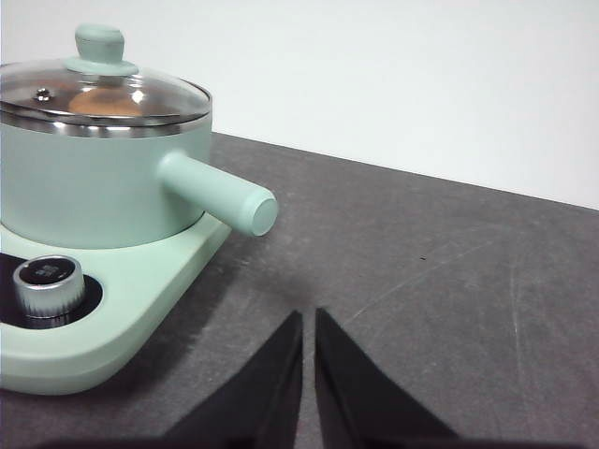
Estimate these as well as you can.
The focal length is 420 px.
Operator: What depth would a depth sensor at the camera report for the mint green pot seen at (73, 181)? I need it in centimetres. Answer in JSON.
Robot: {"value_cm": 26.1}
